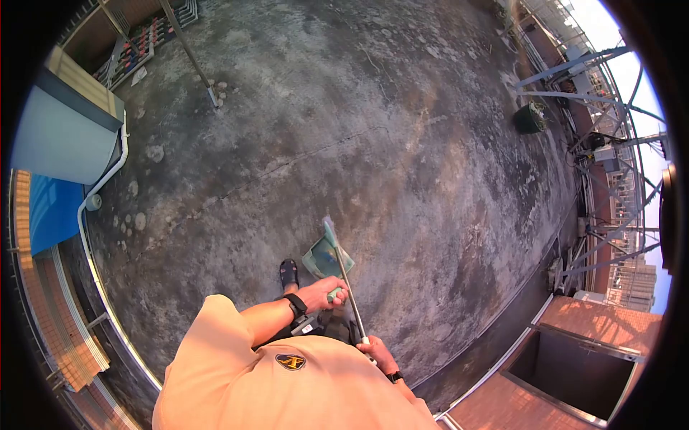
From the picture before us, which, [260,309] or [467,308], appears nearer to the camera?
[260,309]

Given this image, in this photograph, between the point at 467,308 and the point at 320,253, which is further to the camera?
the point at 467,308

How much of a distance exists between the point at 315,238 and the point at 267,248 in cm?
28.1

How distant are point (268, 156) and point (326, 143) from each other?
353 millimetres

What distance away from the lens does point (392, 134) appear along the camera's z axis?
4.378 ft

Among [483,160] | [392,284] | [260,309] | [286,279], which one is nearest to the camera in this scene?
[260,309]

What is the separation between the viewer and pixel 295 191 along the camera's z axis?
1.234m

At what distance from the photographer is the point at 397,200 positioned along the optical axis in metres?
1.346

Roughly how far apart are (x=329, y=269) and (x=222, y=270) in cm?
63.5

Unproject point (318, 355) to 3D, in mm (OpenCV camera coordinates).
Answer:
(-35, 219, 304)

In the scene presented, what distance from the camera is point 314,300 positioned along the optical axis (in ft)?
1.553

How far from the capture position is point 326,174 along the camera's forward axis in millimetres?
1266

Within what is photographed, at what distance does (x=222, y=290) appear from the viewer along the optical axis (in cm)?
112.0

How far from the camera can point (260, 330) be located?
373 mm

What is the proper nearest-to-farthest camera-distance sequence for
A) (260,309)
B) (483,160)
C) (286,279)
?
(260,309)
(286,279)
(483,160)

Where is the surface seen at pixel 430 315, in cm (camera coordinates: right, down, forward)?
(64.2, 69.6, 137.5)

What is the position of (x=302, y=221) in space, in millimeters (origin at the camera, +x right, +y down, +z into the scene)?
(-216, 16, 1234)

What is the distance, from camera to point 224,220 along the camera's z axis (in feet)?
3.773

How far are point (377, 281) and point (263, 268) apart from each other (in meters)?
0.681

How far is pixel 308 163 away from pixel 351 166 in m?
0.254

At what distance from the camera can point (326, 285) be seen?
512 mm

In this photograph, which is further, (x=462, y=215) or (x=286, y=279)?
(x=462, y=215)

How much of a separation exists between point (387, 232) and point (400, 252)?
15.5 cm
